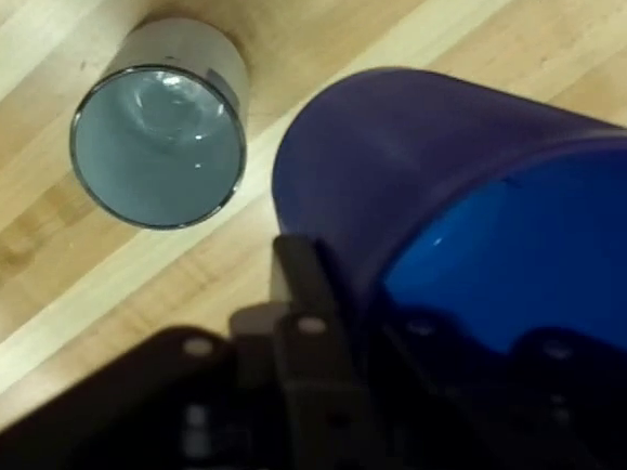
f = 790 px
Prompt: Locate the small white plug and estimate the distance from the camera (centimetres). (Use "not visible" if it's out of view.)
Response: not visible

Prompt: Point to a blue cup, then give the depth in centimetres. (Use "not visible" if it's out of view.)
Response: x=417, y=141, 16 centimeters

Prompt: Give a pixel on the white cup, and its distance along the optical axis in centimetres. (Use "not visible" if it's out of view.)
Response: x=156, y=153, 32 centimeters

